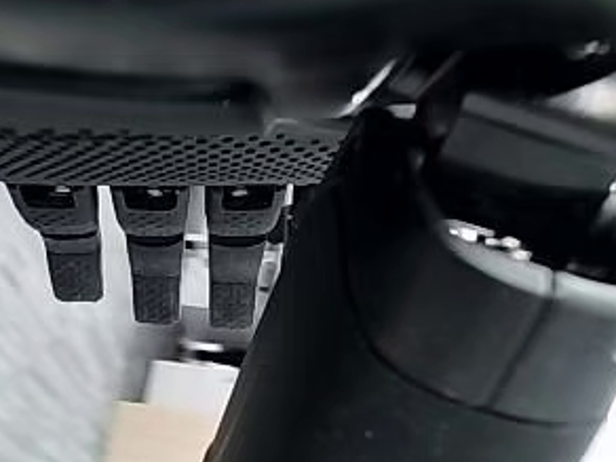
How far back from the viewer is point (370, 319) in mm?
59

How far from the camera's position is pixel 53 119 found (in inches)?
2.77

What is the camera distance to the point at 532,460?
5.9 cm

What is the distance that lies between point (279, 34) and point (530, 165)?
2.2cm

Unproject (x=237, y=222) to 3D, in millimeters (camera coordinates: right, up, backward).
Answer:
(-16, 2, -141)

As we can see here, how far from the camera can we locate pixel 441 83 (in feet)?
0.184

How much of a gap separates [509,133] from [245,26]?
2.2cm

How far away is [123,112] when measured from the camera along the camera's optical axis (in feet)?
0.221

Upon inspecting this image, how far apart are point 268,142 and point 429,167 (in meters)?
0.027

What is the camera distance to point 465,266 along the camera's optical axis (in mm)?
54

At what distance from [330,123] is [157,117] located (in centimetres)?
1.8

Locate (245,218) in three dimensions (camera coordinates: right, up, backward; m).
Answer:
(-0.014, 0.003, -0.138)

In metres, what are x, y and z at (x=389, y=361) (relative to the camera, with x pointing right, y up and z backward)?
(0.007, -0.012, -0.057)

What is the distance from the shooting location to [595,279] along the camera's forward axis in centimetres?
5.8

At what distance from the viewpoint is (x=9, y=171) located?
0.103 meters

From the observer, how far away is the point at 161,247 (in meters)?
0.167

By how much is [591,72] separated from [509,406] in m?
0.027

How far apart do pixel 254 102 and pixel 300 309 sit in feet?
0.069
